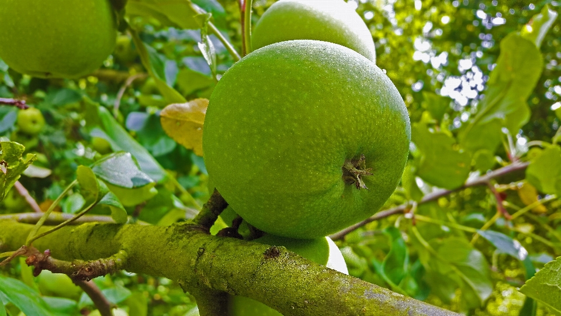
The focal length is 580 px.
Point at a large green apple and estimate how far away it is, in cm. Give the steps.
Pixel: (306, 138)
Opposite edges: (203, 141), (409, 134)
Size in pixels = √((409 − 203)² + (141 − 134)²) = 206 px
Physical size ≈ 6.3 cm
Distance = focal length × physical size ÷ size in pixels = 580 × 6.3 ÷ 206 = 17.7 cm
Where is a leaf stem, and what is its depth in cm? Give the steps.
Pixel: (62, 223)
Opposite edges: (26, 243), (98, 201)
Size in pixels = √((98 − 26)² + (243 − 201)²) = 83 px
Physical size ≈ 3.0 cm
Distance = focal length × physical size ÷ size in pixels = 580 × 3.0 ÷ 83 = 21.0 cm
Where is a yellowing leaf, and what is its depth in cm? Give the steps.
Pixel: (186, 123)
Opposite edges: (180, 103), (195, 154)
Size in pixels = √((195 − 180)² + (154 − 103)²) = 53 px
Physical size ≈ 2.2 cm
Distance = focal length × physical size ÷ size in pixels = 580 × 2.2 ÷ 53 = 24.1 cm
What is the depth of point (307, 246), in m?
0.201
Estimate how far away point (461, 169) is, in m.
0.365
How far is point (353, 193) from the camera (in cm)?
19.0
